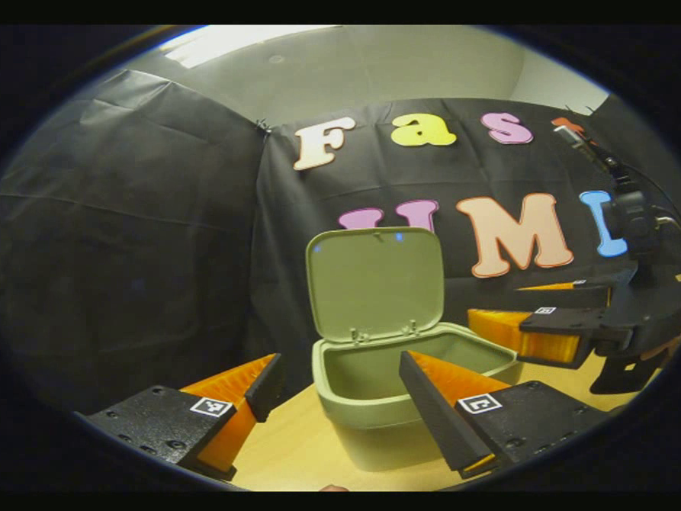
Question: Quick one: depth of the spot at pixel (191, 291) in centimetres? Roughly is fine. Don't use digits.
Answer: Fifty-five centimetres

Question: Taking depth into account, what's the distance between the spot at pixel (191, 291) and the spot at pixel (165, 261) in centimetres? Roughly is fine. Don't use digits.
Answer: Twelve centimetres

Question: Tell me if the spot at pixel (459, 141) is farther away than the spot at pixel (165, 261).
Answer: Yep

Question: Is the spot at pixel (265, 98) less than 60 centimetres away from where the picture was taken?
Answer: Nope

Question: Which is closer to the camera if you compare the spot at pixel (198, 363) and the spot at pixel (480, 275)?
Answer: The spot at pixel (198, 363)

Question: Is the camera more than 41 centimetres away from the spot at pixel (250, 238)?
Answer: Yep

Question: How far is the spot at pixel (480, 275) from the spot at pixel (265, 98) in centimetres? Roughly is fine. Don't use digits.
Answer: One hundred forty-four centimetres

